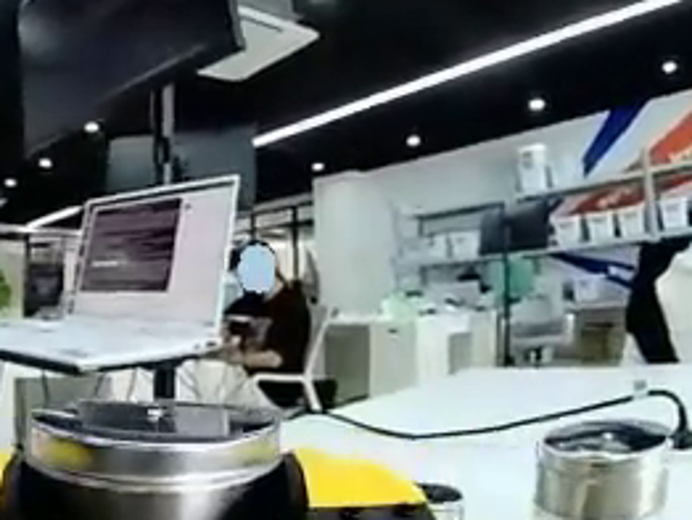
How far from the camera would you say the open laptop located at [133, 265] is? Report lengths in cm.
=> The depth is 84.5 centimeters.
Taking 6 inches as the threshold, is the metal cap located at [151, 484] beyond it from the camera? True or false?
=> False.
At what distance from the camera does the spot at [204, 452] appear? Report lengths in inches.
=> It's 3.4 inches away.
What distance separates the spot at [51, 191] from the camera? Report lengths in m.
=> Estimated at 5.046 meters.
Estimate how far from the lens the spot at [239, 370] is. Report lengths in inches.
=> Approximately 95.1 inches.
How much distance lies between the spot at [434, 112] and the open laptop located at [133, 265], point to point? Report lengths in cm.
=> About 497.2 centimeters apart.
